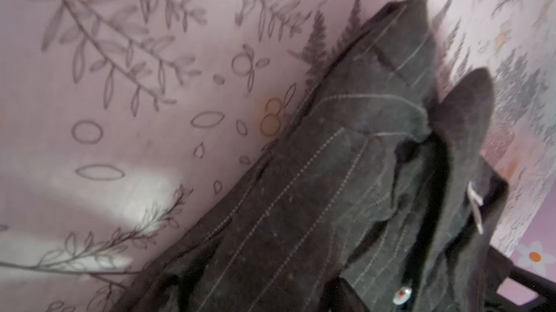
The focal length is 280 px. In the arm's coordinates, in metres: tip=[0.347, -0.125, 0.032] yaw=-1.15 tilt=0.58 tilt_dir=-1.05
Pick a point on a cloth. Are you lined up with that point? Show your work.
Cloth: pixel (348, 205)
Going straight down, the gripper lands at: (256, 293)
Error right in the picture ≈ 0.026 m
Error up in the picture ≈ 0.030 m
Picture right, in the arm's axes = (cos(yaw), sin(yaw)) = (cos(-1.15), sin(-1.15)) = (0.408, -0.913)
Picture up, in the arm's axes = (-sin(yaw), cos(yaw)) = (0.913, 0.408)
Move = error right × picture right + error up × picture up = 0.026 × (0.408, -0.913) + 0.030 × (0.913, 0.408) = (0.038, -0.011) m
Goal = tip + move = (0.347, -0.125) + (0.038, -0.011) = (0.385, -0.136) m
Distance to move = √(0.038² + (-0.011)²) = 0.040 m
Lined up (within 0.02 m)? 0.040 ≥ 0.02, so no
